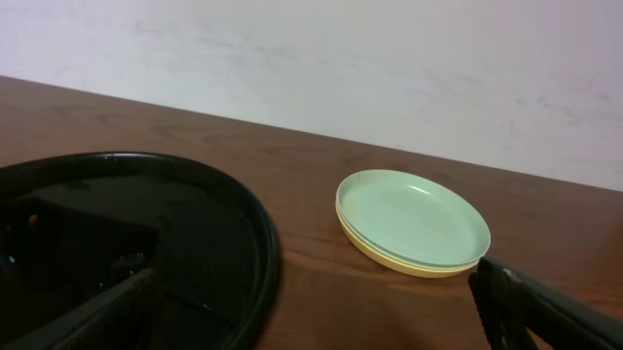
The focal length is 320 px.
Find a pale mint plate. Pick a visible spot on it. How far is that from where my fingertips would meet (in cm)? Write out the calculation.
Where the fingertips would meet: at (308, 289), depth: about 9.5 cm
Pale mint plate: at (412, 218), depth: about 41.2 cm
Forward = object depth - fingertip depth = 41.2 - 9.5 = 31.7 cm
Right of the fingertips: about 13.5 cm
Down from the fingertips: about 2.3 cm
Straight-line distance = sqrt(forward^2 + right^2 + down^2) = sqrt(31.7^2 + 13.5^2 + 2.3^2) = 34.5 cm
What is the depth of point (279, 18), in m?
0.526
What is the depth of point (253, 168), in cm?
47.8
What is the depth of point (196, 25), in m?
0.550
